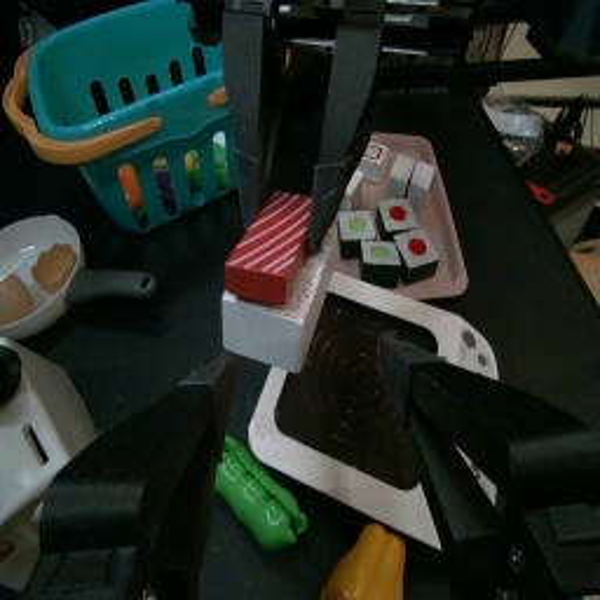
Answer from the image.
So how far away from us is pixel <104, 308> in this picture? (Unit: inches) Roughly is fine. Depth: 15 inches.
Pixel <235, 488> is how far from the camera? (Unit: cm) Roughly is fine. Depth: 28 centimeters.
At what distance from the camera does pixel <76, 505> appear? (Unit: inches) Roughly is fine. It's roughly 3 inches from the lens.
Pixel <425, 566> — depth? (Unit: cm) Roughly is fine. Its depth is about 27 centimeters.
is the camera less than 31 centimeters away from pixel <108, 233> No.
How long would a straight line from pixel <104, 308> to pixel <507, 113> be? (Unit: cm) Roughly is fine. About 93 centimeters, straight-line.
